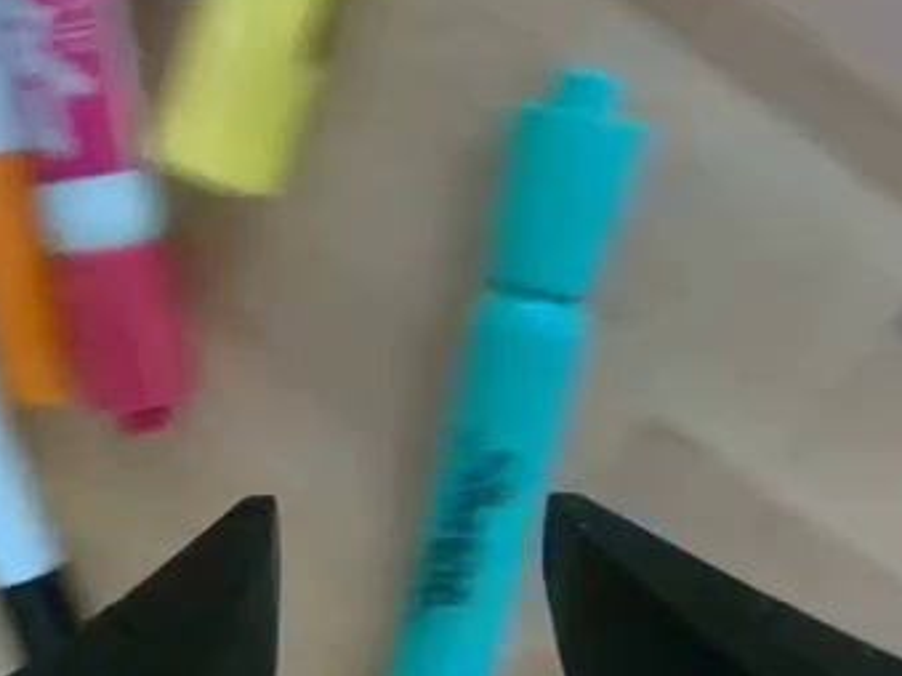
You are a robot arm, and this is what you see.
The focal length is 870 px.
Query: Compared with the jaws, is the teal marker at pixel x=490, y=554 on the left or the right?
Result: right
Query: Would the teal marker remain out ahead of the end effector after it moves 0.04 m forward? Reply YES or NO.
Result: NO
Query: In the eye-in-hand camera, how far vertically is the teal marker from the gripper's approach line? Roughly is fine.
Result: 0.01 m down
